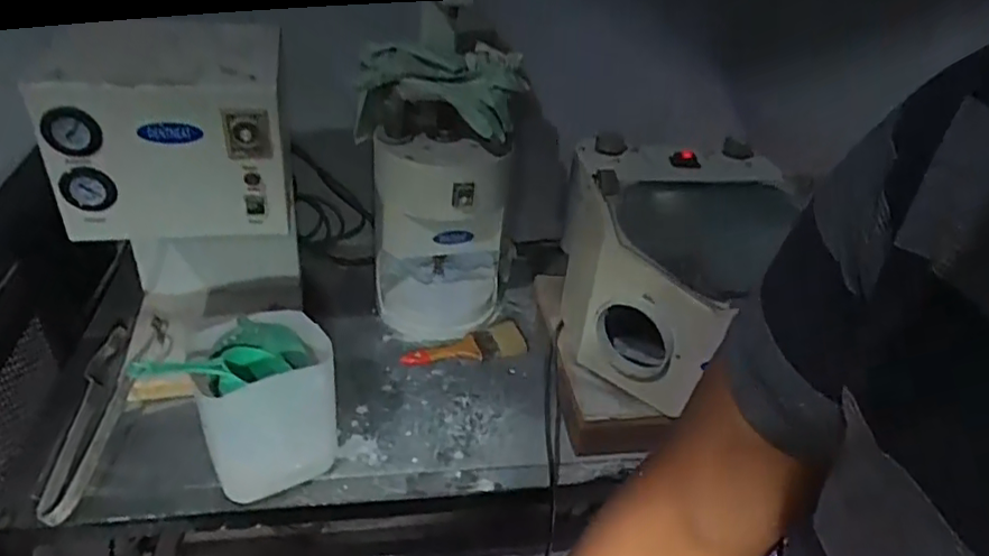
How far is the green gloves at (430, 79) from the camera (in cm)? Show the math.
Edges: (356, 88), (528, 88)
Actual size ≈ 25.0 cm
Apparent size = 528 - 356 = 172 px
Focal length ≈ 660 px
Distance from the camera = focal length × actual size / apparent size = 660 × 25.0 / 172 = 95.9 cm
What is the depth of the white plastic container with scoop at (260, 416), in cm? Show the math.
Edges: (262, 311), (261, 499)
Actual size ≈ 22.9 cm
Apparent size = √((262 - 261)² + (499 - 311)²) = 188 px
Distance from the camera = focal length × actual size / apparent size = 660 × 22.9 / 188 = 80.4 cm
